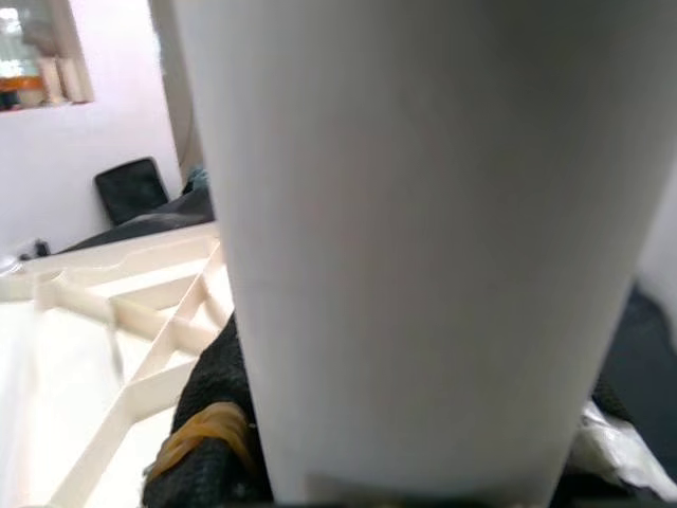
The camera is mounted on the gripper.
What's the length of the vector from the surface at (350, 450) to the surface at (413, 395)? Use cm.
1.4 cm
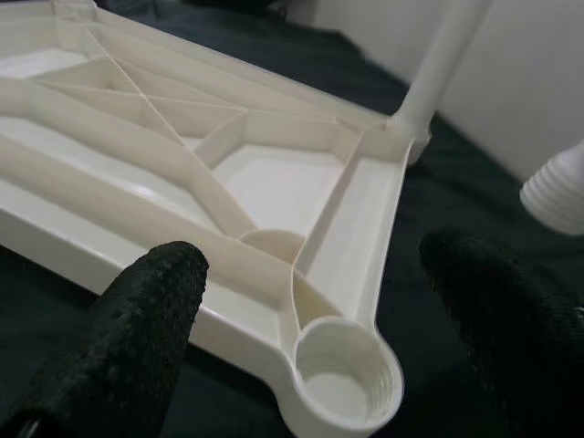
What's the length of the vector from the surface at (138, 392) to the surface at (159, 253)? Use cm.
3.4 cm
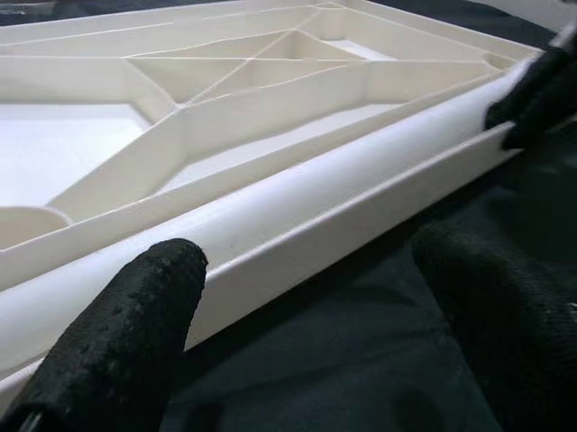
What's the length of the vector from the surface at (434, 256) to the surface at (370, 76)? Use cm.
20.6 cm
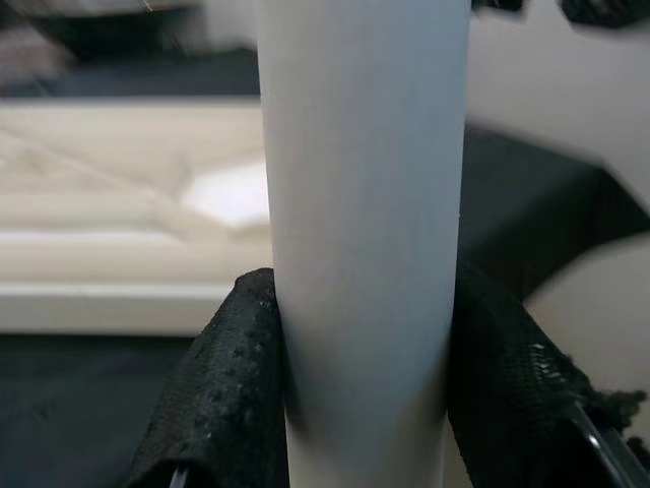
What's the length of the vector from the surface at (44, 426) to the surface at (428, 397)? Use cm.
22.9 cm
